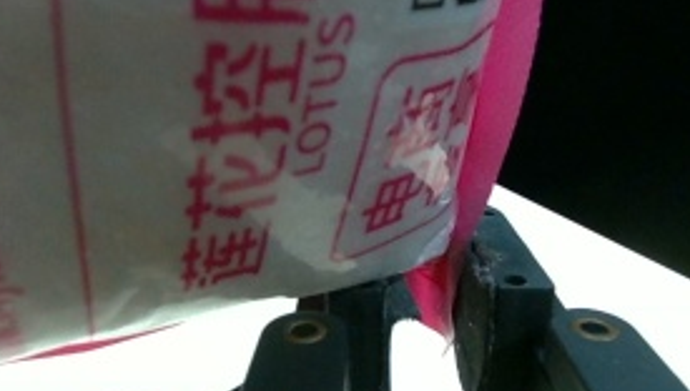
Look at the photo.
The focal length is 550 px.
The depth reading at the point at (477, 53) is 6.3 centimeters.
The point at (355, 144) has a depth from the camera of 6.2 centimeters.
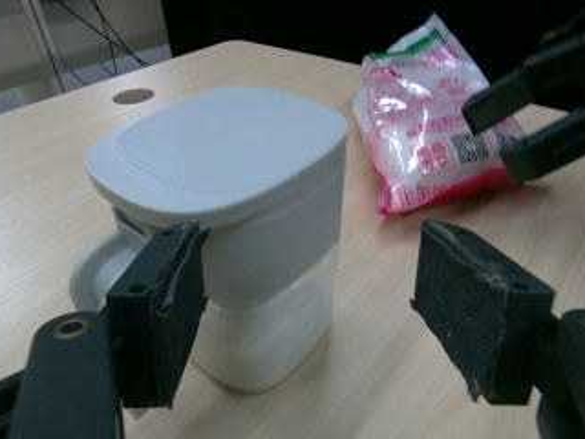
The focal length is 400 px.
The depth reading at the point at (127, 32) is 152.2 centimeters.
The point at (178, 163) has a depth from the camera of 12.9 centimeters.
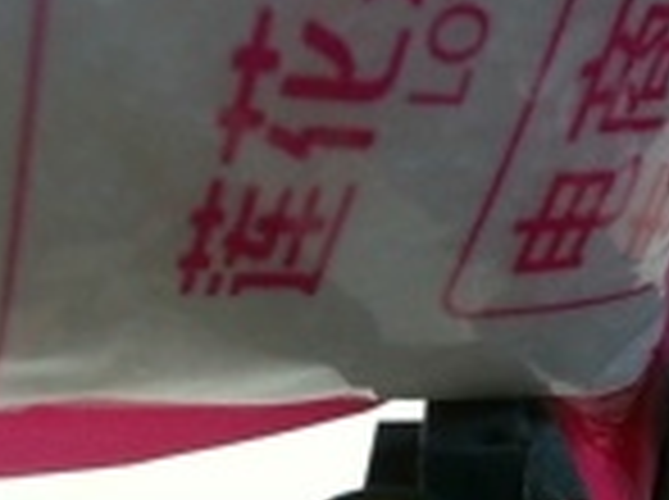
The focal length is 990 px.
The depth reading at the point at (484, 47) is 5.8 centimeters.
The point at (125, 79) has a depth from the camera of 5.4 centimeters.
